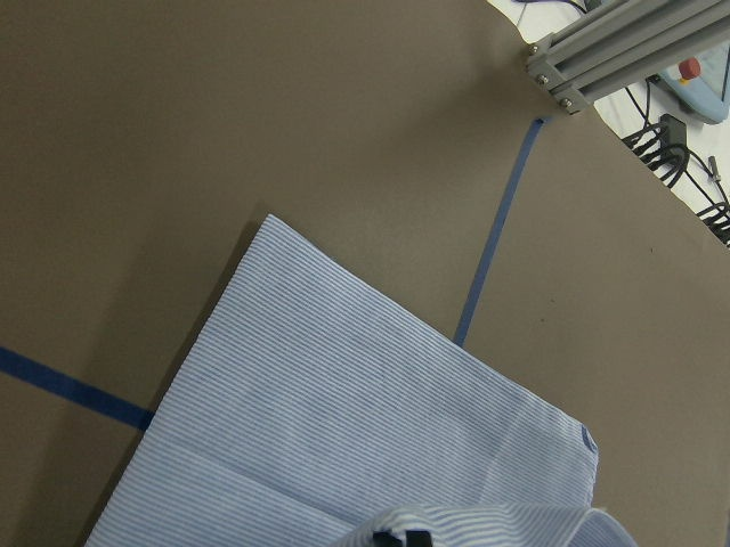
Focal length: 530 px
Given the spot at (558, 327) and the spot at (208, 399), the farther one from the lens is the spot at (558, 327).
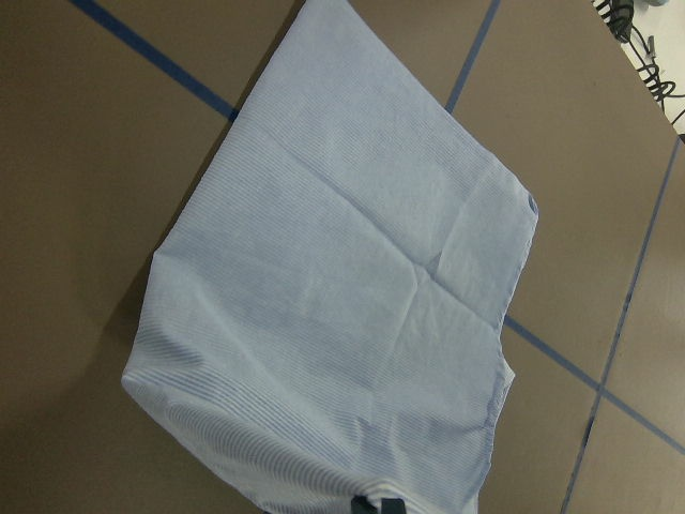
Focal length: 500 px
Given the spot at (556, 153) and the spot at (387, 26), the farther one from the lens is the spot at (556, 153).
